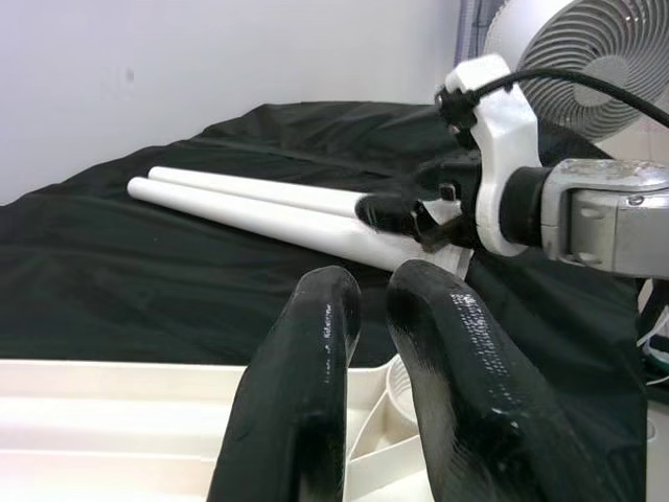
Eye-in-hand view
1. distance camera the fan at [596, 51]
roughly 52.6 cm
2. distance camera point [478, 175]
roughly 26.2 cm
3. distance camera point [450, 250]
roughly 29.7 cm
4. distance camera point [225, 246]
roughly 38.3 cm
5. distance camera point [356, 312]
roughly 8.9 cm
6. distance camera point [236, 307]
roughly 30.6 cm
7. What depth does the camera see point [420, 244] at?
roughly 29.8 cm
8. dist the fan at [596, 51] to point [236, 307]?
roughly 54.0 cm
